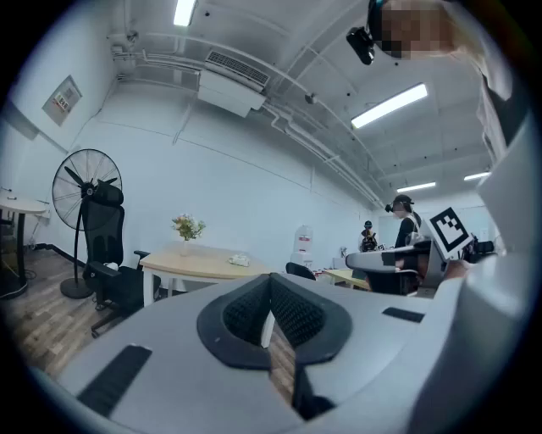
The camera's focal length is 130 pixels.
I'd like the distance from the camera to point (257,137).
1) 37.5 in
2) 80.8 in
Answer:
2
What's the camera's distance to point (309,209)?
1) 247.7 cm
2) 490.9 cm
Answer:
1
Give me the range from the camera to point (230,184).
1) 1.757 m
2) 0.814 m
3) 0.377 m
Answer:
1
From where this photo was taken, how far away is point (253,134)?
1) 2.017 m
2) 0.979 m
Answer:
1
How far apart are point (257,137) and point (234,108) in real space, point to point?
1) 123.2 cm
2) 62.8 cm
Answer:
2
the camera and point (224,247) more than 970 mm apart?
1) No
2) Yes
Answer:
2
